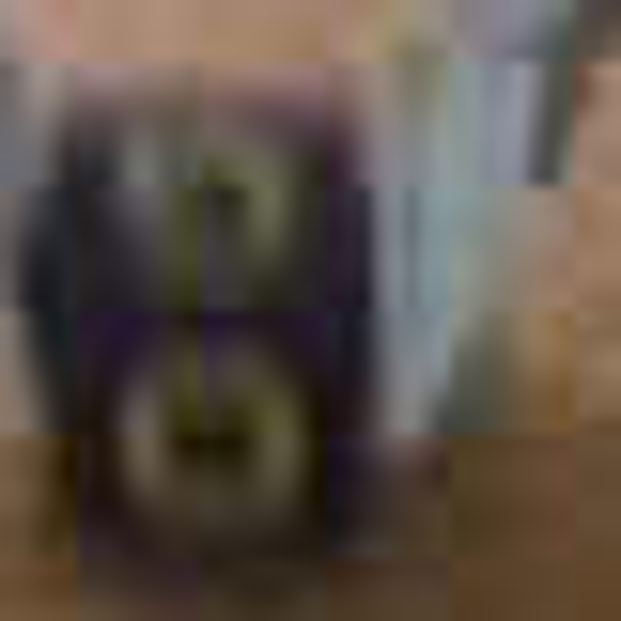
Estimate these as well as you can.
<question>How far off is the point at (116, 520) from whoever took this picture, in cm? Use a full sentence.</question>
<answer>The depth of the point at (116, 520) is 17.6 cm.</answer>
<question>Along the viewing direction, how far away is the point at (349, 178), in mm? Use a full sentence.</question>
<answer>From the viewpoint of this photo, the point at (349, 178) is 167 mm away.</answer>
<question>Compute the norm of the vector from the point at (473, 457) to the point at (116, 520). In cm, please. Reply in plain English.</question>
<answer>Straight-line distance, the point at (473, 457) to the point at (116, 520): 4.9 cm.</answer>
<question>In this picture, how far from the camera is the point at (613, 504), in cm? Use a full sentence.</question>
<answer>The point at (613, 504) is at a depth of 19.6 cm.</answer>
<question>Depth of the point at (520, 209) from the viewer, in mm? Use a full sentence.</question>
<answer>The point at (520, 209) sits 228 mm from the camera.</answer>
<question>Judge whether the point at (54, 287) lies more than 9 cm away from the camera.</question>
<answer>Yes</answer>
